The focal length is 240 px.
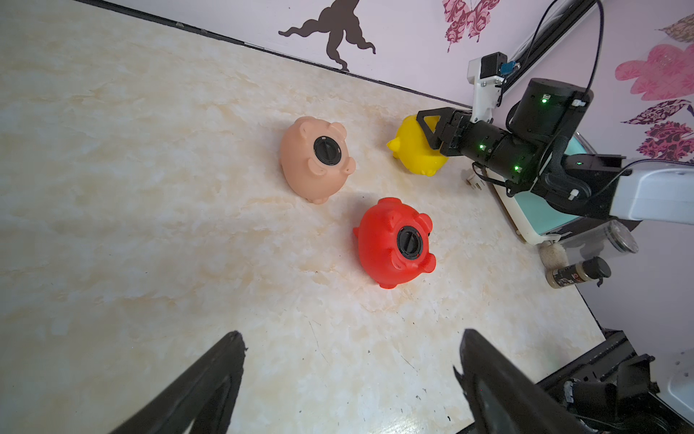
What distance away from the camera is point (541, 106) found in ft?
0.999

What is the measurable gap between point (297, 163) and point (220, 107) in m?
0.200

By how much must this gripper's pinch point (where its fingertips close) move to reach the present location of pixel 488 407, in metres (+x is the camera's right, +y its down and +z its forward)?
(0.046, 0.011, -0.015)

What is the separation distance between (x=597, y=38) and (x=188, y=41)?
996 millimetres

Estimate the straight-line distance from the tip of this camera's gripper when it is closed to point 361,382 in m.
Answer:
0.270

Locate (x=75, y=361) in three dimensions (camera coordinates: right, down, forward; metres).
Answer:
(-0.255, 0.135, 0.227)

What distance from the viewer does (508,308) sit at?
0.469 meters

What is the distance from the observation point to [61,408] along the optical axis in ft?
0.694

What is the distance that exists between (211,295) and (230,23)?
1.720ft

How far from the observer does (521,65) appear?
80.5cm

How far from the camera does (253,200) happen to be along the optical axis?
0.366 metres

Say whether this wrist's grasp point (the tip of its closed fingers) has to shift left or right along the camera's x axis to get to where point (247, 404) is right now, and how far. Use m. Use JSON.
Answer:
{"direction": "left", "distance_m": 0.110}

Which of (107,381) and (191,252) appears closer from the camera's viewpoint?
(107,381)

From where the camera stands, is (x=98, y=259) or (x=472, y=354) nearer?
(x=472, y=354)

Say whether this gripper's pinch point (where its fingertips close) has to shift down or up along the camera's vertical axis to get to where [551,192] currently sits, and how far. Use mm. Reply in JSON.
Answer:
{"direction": "up", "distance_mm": 68}

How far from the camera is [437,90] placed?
0.819 metres

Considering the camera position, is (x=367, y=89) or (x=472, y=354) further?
(x=367, y=89)

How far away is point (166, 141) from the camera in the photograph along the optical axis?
1.168 feet

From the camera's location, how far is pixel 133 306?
260 millimetres

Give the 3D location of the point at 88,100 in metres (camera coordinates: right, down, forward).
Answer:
(-0.366, -0.140, 0.339)

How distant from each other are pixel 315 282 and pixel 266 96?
0.349 meters

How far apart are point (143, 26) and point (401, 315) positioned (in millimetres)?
647

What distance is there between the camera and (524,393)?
0.210 ft

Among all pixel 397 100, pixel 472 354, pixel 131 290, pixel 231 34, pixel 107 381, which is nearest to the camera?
pixel 472 354

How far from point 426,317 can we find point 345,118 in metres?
0.404

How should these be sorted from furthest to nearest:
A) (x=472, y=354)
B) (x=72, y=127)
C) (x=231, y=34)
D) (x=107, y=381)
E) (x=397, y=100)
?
(x=397, y=100) > (x=231, y=34) > (x=72, y=127) > (x=107, y=381) > (x=472, y=354)

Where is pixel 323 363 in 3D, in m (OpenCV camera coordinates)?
(-0.033, 0.183, 0.304)
